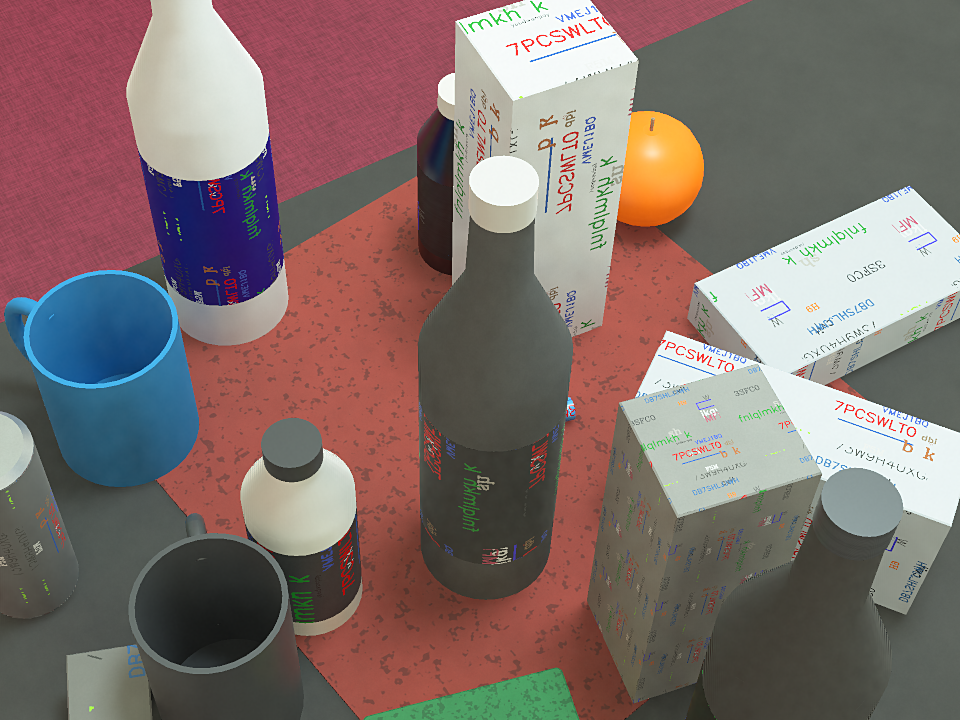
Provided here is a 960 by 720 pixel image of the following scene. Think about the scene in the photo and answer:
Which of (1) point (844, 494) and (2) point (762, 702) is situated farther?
(2) point (762, 702)

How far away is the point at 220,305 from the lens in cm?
94.8

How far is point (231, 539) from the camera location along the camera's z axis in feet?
2.511

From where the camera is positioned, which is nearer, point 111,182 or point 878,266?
point 878,266

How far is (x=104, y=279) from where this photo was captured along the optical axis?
34.96 inches

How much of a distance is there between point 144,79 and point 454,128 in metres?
0.180

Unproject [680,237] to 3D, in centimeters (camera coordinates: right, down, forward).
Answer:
(13.7, -8.4, 104.8)

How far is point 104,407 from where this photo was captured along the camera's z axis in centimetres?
84.9

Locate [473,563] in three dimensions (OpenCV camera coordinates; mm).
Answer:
(-4, 112, 842)

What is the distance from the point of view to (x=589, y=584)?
858 millimetres

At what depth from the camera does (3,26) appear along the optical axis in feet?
7.424

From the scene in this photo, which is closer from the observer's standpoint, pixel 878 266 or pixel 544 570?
pixel 544 570

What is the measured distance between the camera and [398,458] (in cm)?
93.0

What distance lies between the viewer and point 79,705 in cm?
78.6

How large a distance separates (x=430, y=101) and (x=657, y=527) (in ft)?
5.074

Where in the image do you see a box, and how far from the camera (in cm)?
[552, 120], 82.1 cm

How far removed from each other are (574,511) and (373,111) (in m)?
1.352

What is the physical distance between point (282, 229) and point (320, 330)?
0.095 metres
